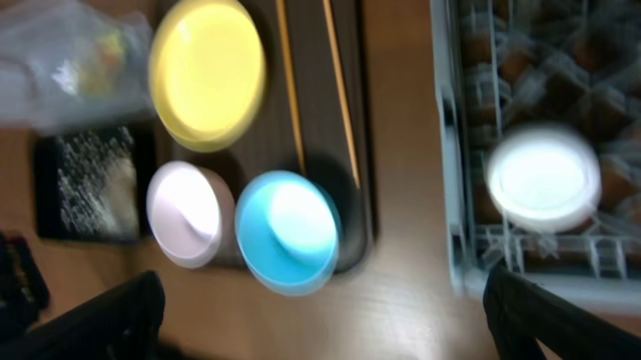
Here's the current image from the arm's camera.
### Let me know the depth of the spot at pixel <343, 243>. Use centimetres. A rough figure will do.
approx. 36 centimetres

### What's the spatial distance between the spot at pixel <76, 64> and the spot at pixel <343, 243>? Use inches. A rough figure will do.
approx. 21 inches

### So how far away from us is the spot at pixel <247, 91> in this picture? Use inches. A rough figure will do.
approx. 16 inches

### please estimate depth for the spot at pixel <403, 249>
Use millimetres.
approx. 334 millimetres

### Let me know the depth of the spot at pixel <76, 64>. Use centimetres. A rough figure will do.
approx. 53 centimetres

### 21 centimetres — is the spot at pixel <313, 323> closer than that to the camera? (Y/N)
N

